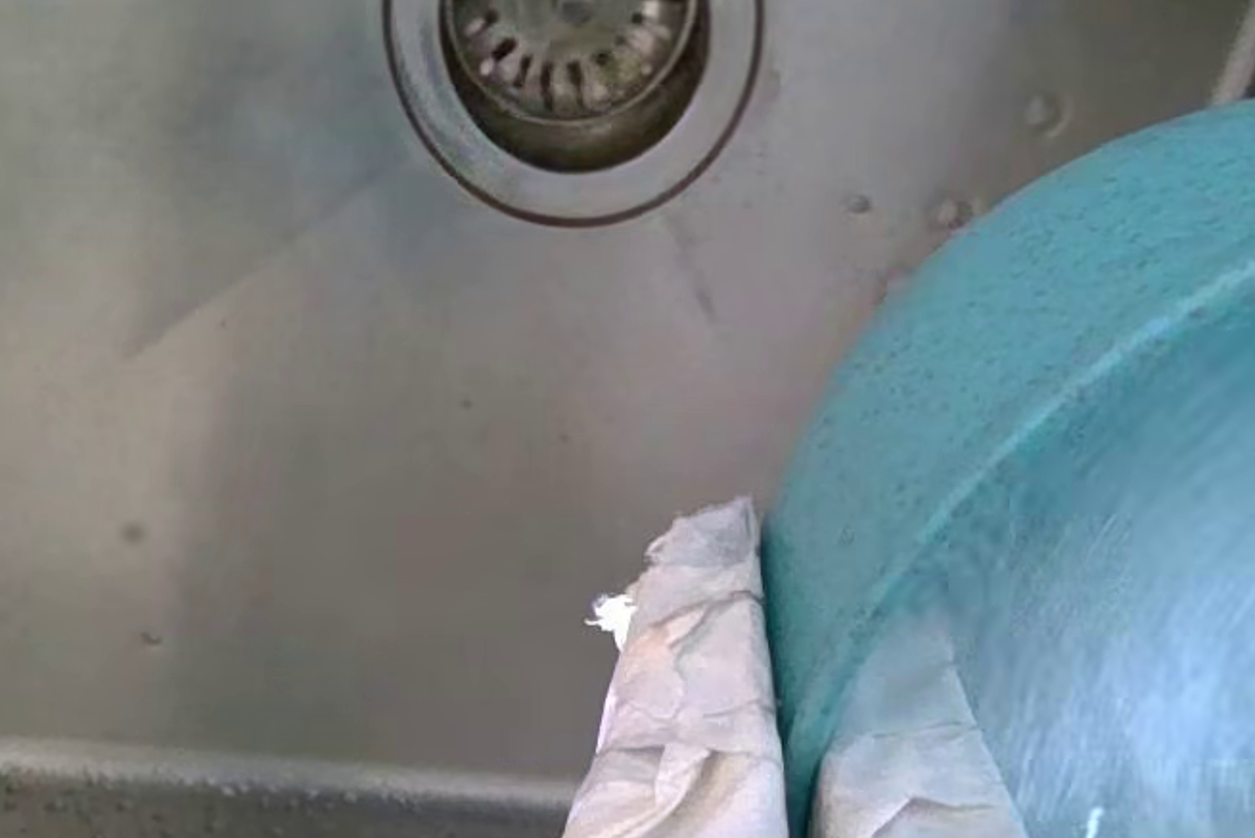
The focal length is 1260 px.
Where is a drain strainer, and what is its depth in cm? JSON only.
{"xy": [570, 50], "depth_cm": 36.0}
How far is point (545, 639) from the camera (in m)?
0.434
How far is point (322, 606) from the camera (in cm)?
40.5
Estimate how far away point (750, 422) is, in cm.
42.4
